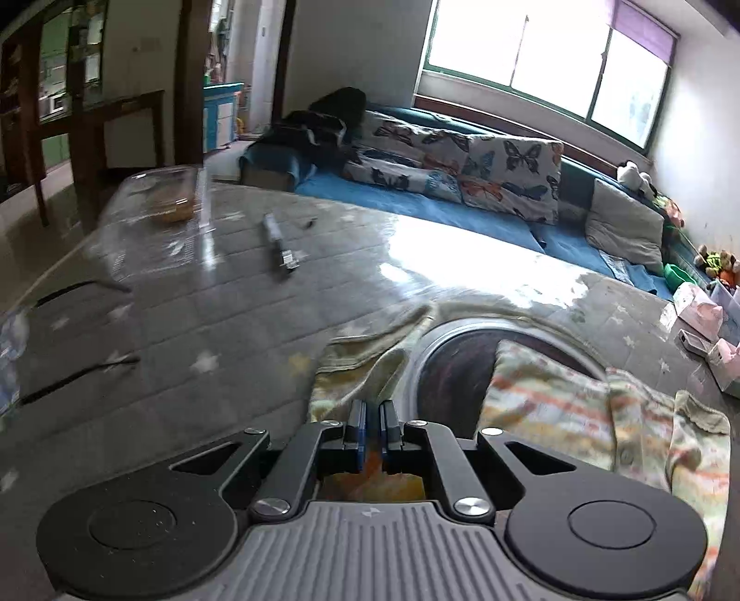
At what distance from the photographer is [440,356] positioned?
0.31m

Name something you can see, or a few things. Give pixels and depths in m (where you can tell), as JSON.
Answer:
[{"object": "window", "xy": [545, 60]}, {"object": "blue sofa", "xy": [416, 203], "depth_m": 1.453}, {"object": "striped baby garment", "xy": [578, 416], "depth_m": 0.277}, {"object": "table", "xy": [208, 296], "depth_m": 0.316}, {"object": "clear container", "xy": [169, 194]}]

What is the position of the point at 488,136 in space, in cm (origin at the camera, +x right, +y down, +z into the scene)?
(61.4, -99.5, 155.0)

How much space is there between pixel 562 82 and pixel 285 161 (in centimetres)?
232.3

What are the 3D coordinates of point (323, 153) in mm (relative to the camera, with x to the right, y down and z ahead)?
(-202, -711, 1293)

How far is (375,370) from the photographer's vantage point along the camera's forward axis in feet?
0.92

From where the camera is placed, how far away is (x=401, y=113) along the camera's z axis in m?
1.64

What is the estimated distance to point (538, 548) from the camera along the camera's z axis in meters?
0.05

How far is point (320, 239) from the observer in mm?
433

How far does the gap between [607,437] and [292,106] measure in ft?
7.17

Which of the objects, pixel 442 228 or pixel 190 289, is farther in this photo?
pixel 442 228

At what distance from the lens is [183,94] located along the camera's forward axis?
5.616 feet

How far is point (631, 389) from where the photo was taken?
11.90 inches

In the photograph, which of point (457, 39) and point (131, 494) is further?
point (457, 39)

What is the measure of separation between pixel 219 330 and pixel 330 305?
4.35 inches

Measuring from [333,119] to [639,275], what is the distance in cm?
171.8

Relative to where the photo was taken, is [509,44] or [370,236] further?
[509,44]

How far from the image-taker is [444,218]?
1.38 m
